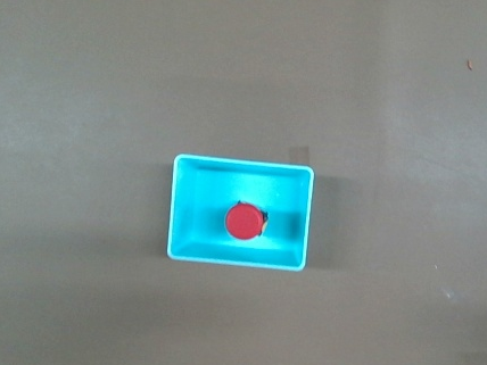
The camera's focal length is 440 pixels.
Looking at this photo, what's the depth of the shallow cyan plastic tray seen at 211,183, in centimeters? Around 53.1 cm
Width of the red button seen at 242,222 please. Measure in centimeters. Around 4.1 cm
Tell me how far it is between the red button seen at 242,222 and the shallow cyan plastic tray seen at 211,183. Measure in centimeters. Around 9.4 cm
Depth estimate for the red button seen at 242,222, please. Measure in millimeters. Around 463 mm
